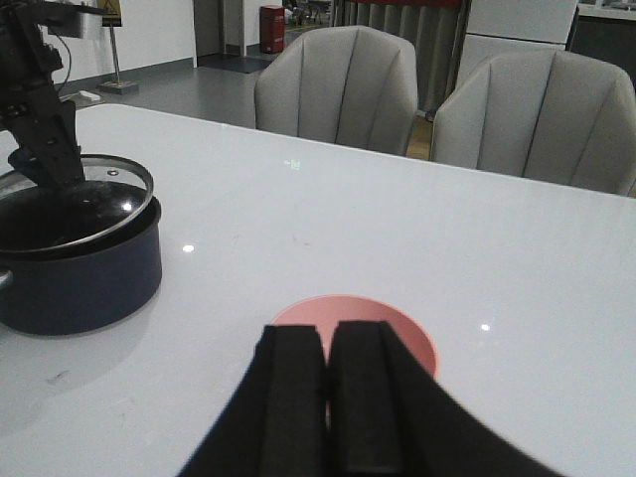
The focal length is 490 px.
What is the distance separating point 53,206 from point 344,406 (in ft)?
1.460

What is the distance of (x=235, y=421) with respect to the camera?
0.077m

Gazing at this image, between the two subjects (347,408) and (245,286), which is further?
(245,286)

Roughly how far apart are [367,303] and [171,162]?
544mm

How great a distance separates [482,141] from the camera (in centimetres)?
127.9

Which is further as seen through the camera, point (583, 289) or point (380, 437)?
point (583, 289)

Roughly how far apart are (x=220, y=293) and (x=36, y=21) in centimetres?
29.2

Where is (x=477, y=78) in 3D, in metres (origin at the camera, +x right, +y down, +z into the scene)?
(0.411, -0.377, 1.246)

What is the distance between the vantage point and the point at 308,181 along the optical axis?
0.811m

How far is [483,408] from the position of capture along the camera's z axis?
15.87 inches

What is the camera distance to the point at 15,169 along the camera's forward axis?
44.0 centimetres

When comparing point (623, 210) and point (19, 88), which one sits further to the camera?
point (623, 210)

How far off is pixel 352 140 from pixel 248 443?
1.414 meters

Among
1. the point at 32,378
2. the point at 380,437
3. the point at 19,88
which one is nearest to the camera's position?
the point at 380,437

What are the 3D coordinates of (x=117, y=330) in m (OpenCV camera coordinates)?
(-0.184, 0.097, 0.460)

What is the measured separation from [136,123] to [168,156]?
0.210m

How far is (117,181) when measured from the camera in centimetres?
48.3

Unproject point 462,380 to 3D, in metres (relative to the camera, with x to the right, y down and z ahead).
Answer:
(0.129, 0.134, 0.429)

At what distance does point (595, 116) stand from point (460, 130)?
30.6cm

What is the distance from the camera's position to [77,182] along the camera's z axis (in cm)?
45.1

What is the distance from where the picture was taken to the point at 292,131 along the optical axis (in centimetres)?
147.8

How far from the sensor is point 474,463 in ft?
0.215

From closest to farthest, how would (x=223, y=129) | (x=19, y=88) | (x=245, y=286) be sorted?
(x=19, y=88)
(x=245, y=286)
(x=223, y=129)
